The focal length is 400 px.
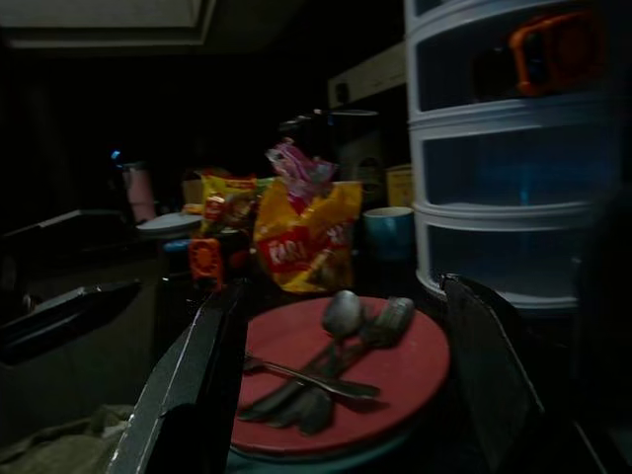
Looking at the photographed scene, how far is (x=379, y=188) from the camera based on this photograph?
2.481 feet

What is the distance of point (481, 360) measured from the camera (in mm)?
83

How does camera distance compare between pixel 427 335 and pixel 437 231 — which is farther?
pixel 437 231

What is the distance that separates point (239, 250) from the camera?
24.96 inches

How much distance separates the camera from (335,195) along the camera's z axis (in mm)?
565

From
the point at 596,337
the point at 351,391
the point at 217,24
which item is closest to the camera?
the point at 596,337

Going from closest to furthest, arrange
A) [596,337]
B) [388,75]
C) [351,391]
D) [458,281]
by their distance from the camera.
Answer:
[458,281]
[596,337]
[351,391]
[388,75]

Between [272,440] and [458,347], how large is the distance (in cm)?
19.3

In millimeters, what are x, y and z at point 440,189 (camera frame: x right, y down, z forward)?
(156, -48, 489)

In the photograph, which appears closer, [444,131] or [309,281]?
[444,131]

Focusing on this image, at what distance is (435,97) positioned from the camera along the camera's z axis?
464 mm

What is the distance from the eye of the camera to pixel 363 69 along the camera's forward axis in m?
0.981

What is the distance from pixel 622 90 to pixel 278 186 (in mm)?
422

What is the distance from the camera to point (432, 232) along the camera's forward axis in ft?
1.625

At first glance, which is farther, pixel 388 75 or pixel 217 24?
pixel 217 24

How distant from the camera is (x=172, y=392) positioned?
0.066 meters

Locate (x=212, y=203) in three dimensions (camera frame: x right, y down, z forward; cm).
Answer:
(-27.3, -6.6, 108.0)

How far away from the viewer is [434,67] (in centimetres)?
45.5

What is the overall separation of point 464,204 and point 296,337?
0.786 ft

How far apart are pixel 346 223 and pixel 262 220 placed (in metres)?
0.136

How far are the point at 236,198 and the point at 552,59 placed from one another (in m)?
0.843

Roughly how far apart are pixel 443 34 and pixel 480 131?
4.35 inches

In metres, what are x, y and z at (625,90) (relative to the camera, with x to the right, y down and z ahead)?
(0.300, -0.132, 0.383)
